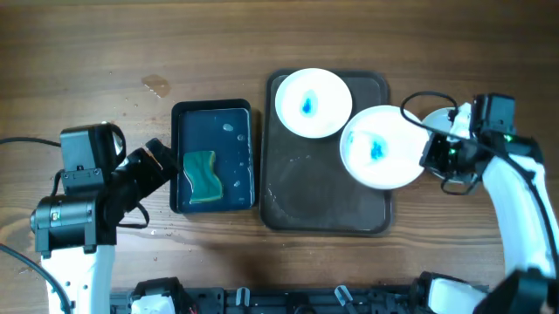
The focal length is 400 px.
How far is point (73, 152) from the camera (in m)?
0.478
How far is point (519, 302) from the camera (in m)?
0.412
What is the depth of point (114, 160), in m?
0.520
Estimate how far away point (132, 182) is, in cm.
56.5
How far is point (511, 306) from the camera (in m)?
0.414
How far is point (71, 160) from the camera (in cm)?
48.0
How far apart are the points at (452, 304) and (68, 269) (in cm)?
52.5
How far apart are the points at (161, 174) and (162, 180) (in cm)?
1.1
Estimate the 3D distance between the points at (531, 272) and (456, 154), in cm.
30.3
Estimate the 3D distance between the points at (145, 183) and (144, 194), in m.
0.019
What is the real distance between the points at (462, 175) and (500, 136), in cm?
18.6
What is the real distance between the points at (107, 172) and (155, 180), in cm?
10.0
